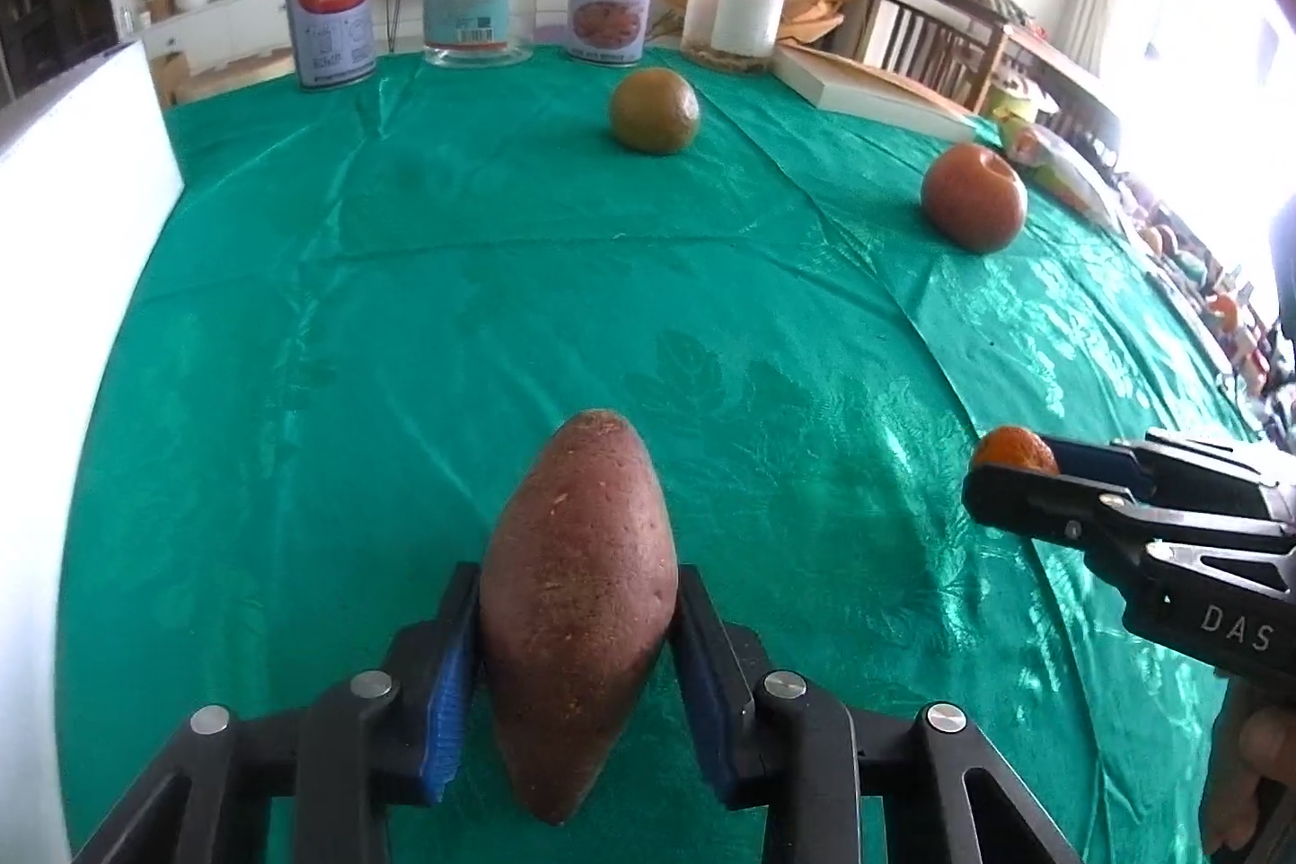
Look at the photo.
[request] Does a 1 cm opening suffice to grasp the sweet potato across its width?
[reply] Nope.
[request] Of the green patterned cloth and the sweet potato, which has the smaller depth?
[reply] The sweet potato.
